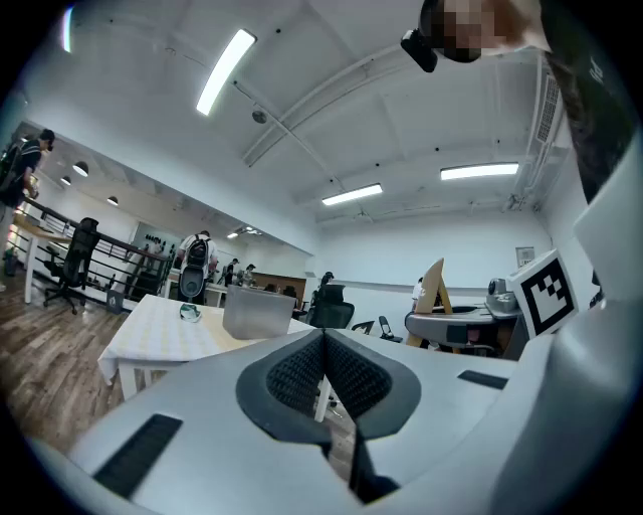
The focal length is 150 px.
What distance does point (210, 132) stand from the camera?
2.396m

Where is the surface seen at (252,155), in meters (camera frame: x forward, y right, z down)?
(3.040, -1.649, -2.372)

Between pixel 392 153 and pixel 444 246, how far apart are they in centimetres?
242.3

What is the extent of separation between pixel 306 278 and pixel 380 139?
4.451m

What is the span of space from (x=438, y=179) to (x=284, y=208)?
12.885ft

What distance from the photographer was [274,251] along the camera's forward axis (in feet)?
21.087

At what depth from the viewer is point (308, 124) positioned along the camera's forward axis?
7.149ft

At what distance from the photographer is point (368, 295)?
12.966 ft

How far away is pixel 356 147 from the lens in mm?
2576

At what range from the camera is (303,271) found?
530.3 centimetres

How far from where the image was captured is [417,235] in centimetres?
350.8

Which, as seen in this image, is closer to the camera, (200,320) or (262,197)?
(200,320)

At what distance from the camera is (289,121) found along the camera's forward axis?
2.233 m

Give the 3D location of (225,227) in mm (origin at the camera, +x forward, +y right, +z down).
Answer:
(5703, -4052, -1166)

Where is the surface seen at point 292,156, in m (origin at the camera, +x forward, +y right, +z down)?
(3.016, -0.660, -2.213)

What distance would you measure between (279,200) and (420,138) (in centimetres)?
360.1

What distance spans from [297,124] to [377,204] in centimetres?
278.5

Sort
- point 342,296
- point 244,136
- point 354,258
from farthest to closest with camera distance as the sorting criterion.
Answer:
point 354,258 > point 244,136 > point 342,296

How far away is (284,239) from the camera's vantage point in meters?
4.226

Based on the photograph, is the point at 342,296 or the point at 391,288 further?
the point at 391,288

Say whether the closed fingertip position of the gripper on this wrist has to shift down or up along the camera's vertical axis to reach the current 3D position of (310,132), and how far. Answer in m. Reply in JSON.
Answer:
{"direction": "up", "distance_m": 2.381}

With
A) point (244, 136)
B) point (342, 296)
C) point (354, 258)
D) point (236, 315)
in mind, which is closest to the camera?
point (236, 315)

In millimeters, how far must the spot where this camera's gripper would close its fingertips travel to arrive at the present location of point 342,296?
1557

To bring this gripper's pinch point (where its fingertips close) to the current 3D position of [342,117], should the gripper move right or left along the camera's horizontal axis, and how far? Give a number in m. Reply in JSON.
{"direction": "right", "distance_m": 0.323}

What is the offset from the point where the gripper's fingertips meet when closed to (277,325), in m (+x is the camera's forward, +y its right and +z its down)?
(0.775, -0.287, 0.383)

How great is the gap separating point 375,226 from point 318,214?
1.923 m

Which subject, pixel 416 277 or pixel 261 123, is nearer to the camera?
pixel 261 123
